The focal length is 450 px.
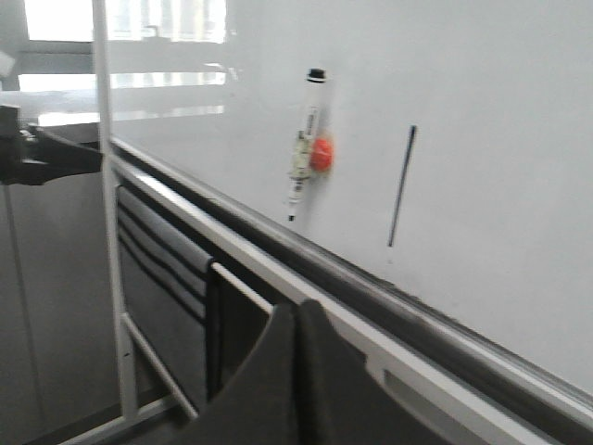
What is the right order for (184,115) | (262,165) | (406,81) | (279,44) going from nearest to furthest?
1. (406,81)
2. (279,44)
3. (262,165)
4. (184,115)

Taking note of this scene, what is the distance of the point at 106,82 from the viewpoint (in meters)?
0.863

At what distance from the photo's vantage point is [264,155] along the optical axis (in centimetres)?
47.7

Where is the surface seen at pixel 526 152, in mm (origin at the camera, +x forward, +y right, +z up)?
(257, 127, 34)

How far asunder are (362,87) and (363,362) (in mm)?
234

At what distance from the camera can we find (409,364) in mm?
356

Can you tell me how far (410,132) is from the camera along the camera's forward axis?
316 mm

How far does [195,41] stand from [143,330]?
0.649 metres

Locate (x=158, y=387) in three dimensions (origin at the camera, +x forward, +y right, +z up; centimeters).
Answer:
(129.3, -40.0, -49.3)

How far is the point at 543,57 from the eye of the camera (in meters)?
0.242

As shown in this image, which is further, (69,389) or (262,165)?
(69,389)

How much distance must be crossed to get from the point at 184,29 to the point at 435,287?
458 millimetres

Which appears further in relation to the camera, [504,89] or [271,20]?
[271,20]

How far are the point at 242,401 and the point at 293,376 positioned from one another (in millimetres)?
15

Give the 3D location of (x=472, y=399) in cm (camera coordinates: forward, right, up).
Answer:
(32.1, 12.1, -13.1)

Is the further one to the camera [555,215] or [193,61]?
[193,61]

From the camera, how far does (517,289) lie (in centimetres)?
27.5

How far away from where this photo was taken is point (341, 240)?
399mm

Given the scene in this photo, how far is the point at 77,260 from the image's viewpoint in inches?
39.63

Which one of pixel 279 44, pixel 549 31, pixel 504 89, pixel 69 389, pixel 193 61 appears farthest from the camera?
pixel 69 389

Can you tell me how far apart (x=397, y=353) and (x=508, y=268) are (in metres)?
0.129

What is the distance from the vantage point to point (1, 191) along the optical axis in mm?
869

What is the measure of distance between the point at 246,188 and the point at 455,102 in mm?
286
